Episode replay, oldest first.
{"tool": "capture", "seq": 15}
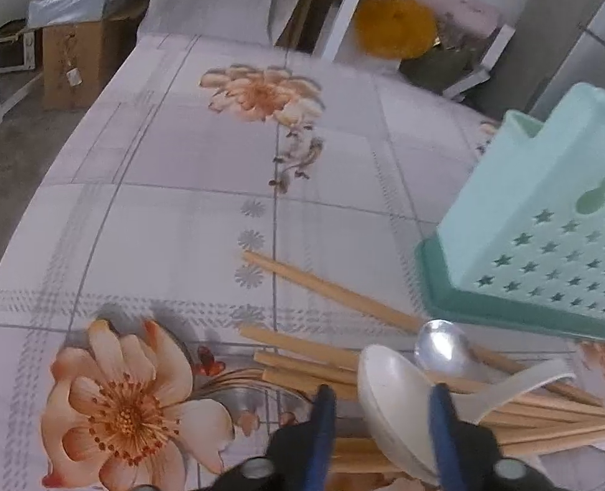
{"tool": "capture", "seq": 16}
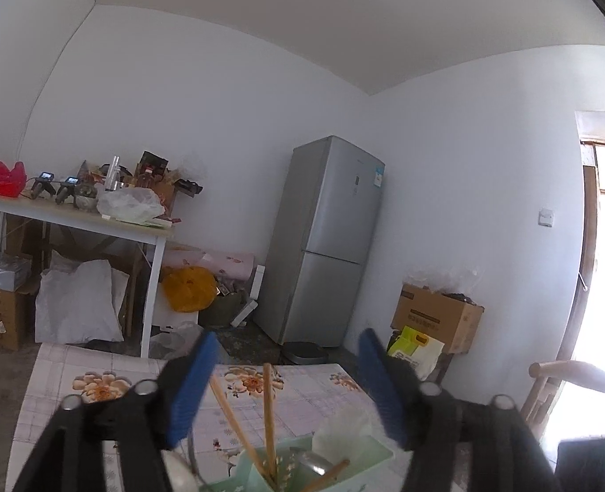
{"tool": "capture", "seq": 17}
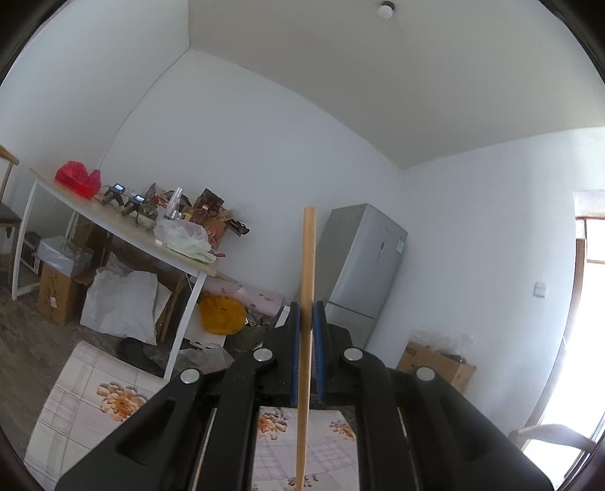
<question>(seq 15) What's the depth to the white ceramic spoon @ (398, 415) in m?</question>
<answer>The white ceramic spoon @ (398, 415) has a depth from the camera of 0.115 m.</answer>
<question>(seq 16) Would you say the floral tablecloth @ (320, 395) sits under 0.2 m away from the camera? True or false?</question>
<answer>False.</answer>
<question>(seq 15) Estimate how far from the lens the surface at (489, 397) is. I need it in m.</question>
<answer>Relative to the camera, the surface at (489, 397) sits at a depth of 0.137 m.</answer>
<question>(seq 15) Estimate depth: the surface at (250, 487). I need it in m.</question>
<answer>The surface at (250, 487) has a depth from the camera of 0.068 m.</answer>
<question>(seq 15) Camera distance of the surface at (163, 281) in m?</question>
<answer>From the lens, the surface at (163, 281) is about 0.174 m away.</answer>
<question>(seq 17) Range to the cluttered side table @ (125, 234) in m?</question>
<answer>Along the camera's viewing axis, the cluttered side table @ (125, 234) is 0.704 m out.</answer>
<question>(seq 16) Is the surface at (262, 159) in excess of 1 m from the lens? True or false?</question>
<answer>True.</answer>
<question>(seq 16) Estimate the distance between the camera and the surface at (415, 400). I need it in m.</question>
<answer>The scene depth at the surface at (415, 400) is 0.072 m.</answer>
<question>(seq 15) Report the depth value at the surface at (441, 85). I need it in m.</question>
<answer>Judging by eye, the surface at (441, 85) is 1.738 m from the camera.</answer>
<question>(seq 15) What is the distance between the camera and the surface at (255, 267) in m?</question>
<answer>The photo places the surface at (255, 267) at a depth of 0.193 m.</answer>
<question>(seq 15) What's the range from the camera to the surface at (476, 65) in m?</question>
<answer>The camera sees the surface at (476, 65) at a depth of 1.681 m.</answer>
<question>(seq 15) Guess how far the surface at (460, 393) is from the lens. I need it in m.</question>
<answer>The surface at (460, 393) sits 0.144 m from the camera.</answer>
